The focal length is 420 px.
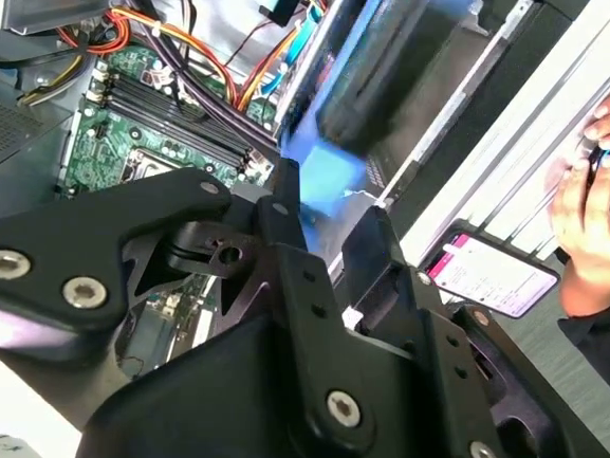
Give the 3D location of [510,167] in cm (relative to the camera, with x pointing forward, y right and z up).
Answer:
(43.3, 21.1, 6.3)

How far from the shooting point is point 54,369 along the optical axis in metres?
0.063

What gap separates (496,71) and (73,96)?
0.352 metres

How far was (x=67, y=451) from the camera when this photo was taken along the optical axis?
2.41 inches

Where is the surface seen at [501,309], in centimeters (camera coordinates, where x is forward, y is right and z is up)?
(52.2, 24.5, -10.0)

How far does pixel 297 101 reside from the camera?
243 millimetres

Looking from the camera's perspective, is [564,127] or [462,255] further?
[462,255]

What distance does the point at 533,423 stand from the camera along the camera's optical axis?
3.66 inches

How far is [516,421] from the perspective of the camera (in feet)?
0.326

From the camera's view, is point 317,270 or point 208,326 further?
point 208,326

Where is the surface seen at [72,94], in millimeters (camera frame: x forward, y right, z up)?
(376, -212, 123)

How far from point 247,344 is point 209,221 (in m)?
0.037

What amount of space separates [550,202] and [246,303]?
454 mm

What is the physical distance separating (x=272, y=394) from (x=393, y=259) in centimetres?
6.8

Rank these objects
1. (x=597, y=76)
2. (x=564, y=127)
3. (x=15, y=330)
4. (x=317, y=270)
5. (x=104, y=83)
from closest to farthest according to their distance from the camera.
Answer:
(x=15, y=330) < (x=317, y=270) < (x=104, y=83) < (x=597, y=76) < (x=564, y=127)

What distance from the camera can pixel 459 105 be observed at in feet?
0.748

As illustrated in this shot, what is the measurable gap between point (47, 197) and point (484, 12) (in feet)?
1.345

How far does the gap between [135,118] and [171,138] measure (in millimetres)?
35

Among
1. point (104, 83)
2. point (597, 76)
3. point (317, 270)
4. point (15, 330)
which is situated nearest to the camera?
point (15, 330)

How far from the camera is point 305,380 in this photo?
66mm

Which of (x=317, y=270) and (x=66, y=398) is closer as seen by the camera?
(x=66, y=398)

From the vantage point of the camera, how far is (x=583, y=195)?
0.417 metres

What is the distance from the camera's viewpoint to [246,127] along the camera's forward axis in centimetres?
31.7
